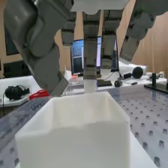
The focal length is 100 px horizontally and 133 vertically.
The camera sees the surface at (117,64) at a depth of 1.12 metres.
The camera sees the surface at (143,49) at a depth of 2.67 metres.
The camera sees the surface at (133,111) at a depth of 0.26 metres.
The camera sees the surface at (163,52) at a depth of 2.75 metres.
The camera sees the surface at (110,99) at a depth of 0.16 metres.
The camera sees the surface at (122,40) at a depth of 2.61 metres.
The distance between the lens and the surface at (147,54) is 2.71 metres.
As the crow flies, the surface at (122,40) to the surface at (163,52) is 1.20 metres.
